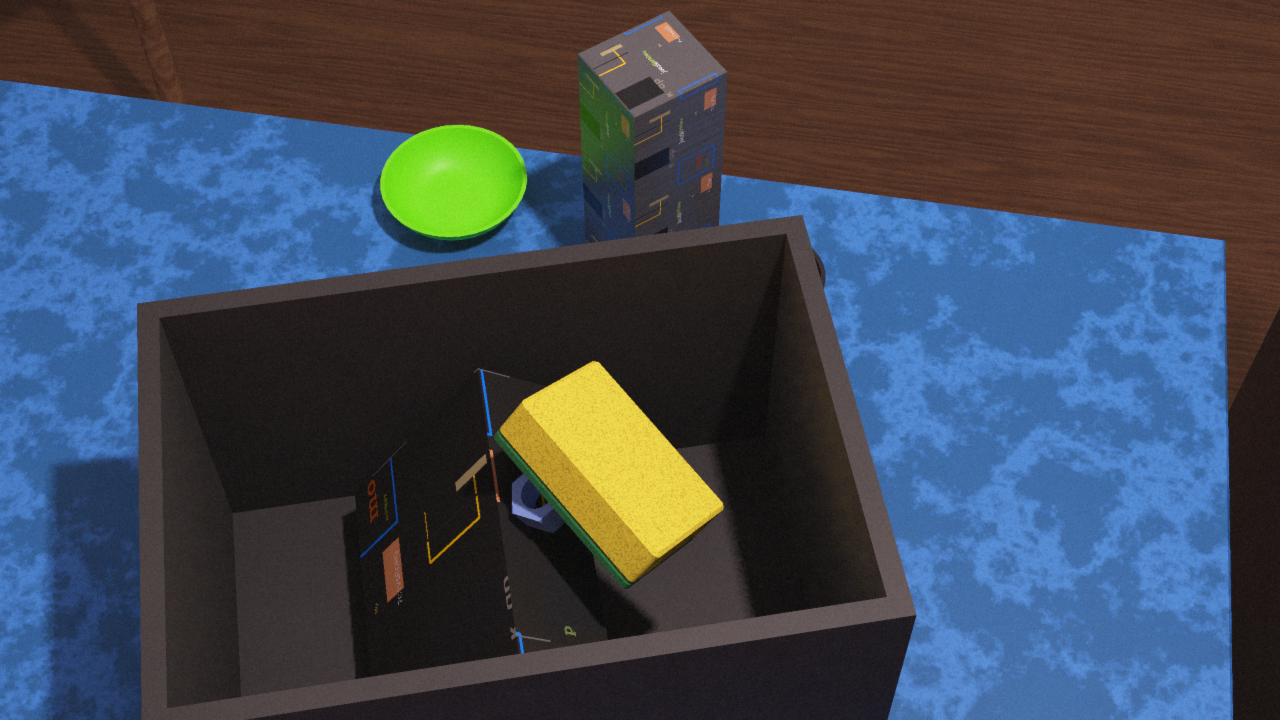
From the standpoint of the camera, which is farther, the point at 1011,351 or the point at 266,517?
the point at 1011,351

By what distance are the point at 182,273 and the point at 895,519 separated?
53.6 cm

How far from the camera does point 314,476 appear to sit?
115.2cm

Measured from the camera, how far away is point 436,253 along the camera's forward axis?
51.11 inches

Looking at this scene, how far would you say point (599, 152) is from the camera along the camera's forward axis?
3.896 ft

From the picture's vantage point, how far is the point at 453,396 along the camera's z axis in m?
1.063

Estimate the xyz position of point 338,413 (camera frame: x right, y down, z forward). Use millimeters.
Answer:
(-185, 33, 1099)

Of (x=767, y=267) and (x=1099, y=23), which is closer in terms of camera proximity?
(x=767, y=267)

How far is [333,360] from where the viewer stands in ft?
3.455

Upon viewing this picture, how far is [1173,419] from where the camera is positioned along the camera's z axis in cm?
121.6

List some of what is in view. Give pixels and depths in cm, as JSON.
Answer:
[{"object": "bowl", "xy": [453, 182], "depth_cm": 133.1}, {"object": "sponge", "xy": [608, 472], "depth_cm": 95.2}]

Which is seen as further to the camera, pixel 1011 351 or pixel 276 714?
pixel 1011 351

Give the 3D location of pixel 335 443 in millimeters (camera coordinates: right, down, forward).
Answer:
(-191, 52, 1125)

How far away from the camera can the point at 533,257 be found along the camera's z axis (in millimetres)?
1017

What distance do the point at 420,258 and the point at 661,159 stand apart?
228mm

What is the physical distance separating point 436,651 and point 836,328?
1.314 feet

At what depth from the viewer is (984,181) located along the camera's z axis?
2.206 meters

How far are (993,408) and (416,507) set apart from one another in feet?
1.339
